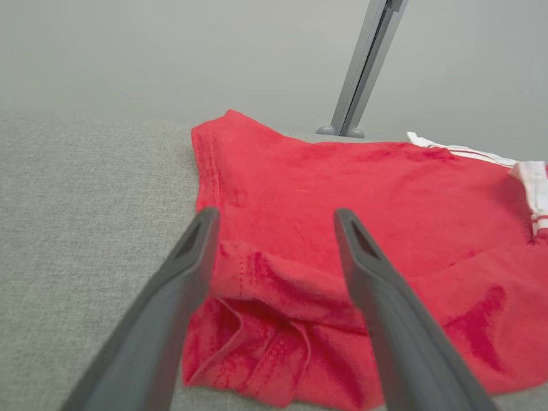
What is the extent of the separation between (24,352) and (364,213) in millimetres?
202

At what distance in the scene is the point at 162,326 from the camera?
6.6 cm

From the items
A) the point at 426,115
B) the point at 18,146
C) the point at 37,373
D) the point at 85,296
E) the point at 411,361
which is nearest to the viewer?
the point at 411,361

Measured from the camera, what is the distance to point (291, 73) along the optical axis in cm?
55.1

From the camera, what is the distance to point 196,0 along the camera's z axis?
46.3 cm

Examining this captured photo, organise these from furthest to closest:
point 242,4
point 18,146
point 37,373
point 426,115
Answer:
point 426,115, point 242,4, point 18,146, point 37,373

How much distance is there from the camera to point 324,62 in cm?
54.3

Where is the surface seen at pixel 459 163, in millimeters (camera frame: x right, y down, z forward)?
(196, -45, 313)

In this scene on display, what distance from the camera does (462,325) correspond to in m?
0.157

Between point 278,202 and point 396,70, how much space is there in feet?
1.656

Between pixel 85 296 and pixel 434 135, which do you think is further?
pixel 434 135

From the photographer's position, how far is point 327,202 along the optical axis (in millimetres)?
223

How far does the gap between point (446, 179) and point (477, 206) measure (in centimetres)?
4.0

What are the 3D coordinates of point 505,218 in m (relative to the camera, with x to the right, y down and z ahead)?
(0.192, 0.011, 0.243)

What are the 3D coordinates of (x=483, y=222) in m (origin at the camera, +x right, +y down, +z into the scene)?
(0.166, 0.014, 0.235)

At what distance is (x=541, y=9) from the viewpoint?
1.676ft

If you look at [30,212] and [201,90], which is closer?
[30,212]

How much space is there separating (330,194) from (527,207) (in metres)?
0.186

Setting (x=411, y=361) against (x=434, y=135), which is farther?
(x=434, y=135)

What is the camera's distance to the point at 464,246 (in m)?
0.209

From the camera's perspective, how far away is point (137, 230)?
0.602ft

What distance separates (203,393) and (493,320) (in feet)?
0.479

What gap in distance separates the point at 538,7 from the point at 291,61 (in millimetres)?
468
